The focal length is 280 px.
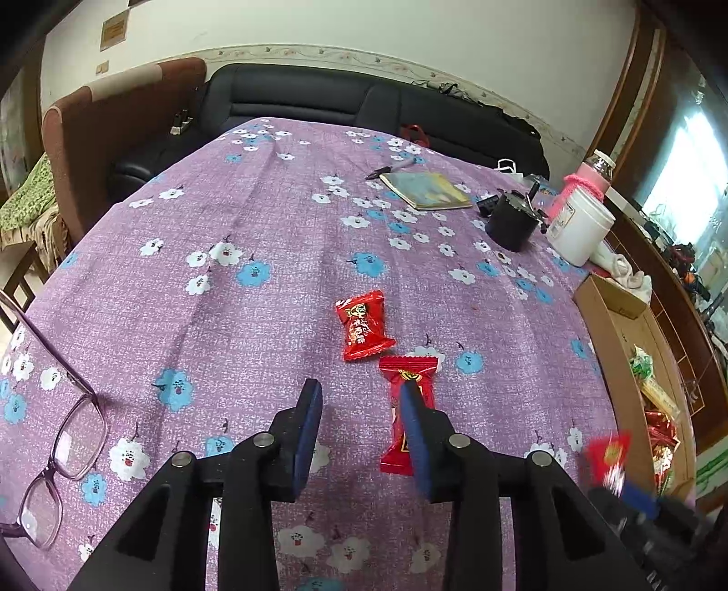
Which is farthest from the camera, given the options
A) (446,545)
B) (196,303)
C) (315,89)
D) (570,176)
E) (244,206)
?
(315,89)

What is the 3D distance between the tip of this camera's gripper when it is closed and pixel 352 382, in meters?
0.025

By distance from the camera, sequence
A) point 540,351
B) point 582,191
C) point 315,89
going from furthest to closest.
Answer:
point 315,89 > point 582,191 > point 540,351

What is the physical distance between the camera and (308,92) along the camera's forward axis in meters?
0.960

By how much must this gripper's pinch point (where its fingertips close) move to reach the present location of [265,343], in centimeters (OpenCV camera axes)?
(-5.4, -1.8, 2.5)

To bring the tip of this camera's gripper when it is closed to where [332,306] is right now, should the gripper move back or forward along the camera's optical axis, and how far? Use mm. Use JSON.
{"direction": "forward", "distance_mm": 51}

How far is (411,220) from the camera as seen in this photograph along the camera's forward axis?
28.2 centimetres

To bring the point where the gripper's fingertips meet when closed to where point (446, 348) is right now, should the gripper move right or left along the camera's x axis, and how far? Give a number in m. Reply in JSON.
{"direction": "right", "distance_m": 0.059}

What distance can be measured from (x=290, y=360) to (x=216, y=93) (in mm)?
1488

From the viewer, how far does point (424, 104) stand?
1004mm

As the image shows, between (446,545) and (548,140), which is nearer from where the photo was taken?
(446,545)

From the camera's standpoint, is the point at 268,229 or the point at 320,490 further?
the point at 268,229

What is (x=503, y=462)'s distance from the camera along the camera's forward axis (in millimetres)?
67

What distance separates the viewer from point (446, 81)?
3.382 ft

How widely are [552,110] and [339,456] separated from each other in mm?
1918

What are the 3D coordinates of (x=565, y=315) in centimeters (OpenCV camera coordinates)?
(22.1, 0.2, 24.1)

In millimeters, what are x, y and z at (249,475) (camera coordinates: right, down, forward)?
(-30, 44, 62)

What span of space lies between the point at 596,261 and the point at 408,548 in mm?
515

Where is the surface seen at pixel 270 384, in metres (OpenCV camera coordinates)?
(-0.048, 0.038, 0.141)

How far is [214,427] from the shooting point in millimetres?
119

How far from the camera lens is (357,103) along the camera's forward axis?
39.36 inches

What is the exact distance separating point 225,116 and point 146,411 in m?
1.418

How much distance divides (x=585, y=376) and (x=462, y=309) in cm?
14.8

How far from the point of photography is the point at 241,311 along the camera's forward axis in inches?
6.46

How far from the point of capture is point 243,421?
12.5 centimetres

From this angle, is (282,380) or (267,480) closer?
(267,480)

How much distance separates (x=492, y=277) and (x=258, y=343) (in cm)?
21.3
